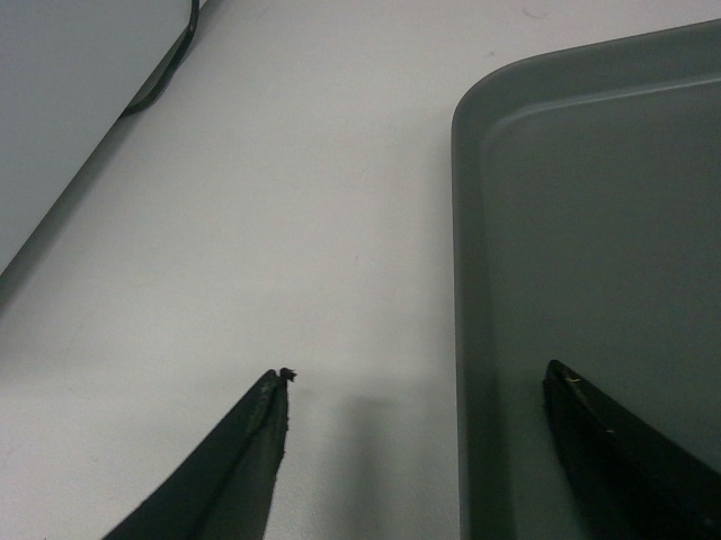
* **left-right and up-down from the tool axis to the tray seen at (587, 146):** 7 centimeters right, 3 centimeters up
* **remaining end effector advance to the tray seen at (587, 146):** 8 centimeters
